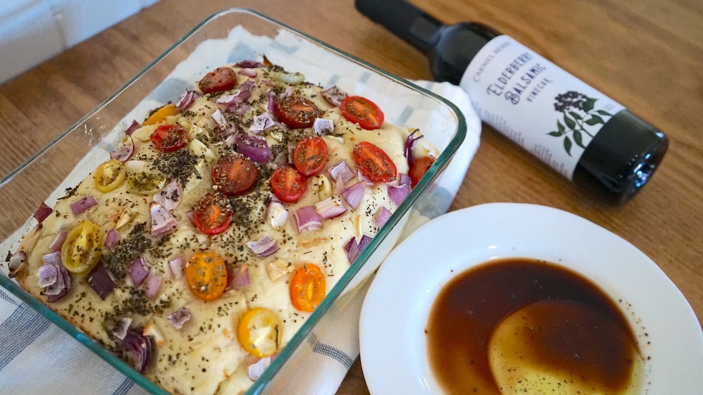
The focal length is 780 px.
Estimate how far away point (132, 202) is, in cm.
41.3
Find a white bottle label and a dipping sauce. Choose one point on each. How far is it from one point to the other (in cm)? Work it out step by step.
White bottle label: pixel (535, 102), depth: about 48.8 cm
Dipping sauce: pixel (531, 334), depth: about 43.4 cm
Difference across the image: about 13.6 cm
Depth difference = 48.8 - 43.4 = 5.4 cm
Straight-line distance = sqrt(difference across the image^2 + depth difference^2) = sqrt(13.6^2 + 5.4^2) = 14.6 cm
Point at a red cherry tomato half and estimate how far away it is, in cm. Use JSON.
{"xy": [296, 111], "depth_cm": 45.5}
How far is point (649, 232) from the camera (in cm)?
48.8
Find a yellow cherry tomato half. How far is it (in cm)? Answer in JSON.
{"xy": [81, 248], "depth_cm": 39.3}
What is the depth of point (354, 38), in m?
0.60
